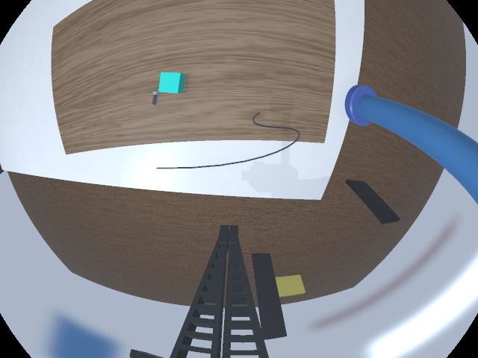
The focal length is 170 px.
Operator: how far sideways is the block from the tool tip
Robot: 3.9 inches left
Operator: In image terms, is the bolt left of the end effector? Yes or no?
Robot: Yes
Operator: Am I, at my fingertips, closer than 5 inches to pixel <249, 169>? Yes or no?
Robot: No
Operator: Pixel <200, 166>, left of the hand or right of it?
Robot: Left
